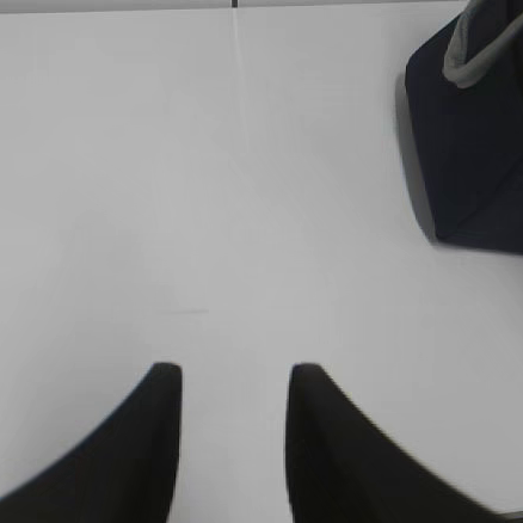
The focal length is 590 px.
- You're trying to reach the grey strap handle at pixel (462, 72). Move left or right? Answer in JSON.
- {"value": "right"}
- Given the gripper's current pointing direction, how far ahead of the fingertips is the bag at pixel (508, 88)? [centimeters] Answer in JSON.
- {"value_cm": 33.5}
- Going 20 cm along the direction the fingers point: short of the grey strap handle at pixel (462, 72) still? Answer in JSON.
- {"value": true}
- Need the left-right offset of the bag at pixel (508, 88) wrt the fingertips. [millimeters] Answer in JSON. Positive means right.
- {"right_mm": 193}
